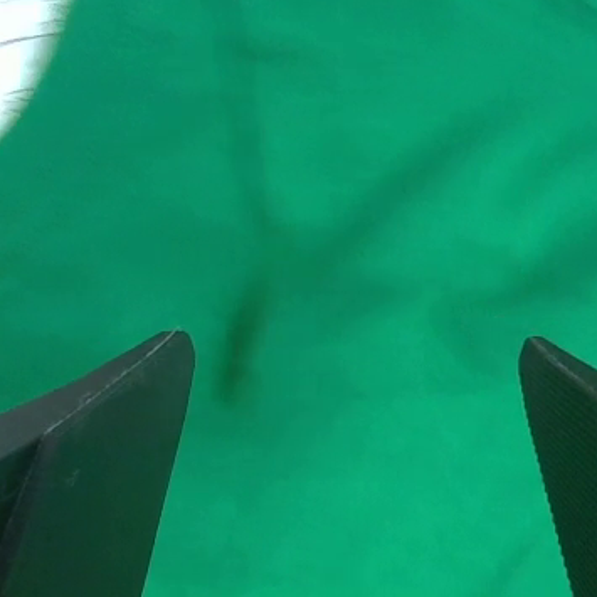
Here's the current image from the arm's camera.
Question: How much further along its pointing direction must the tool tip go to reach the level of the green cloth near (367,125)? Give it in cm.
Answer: Looks like 8.4 cm.

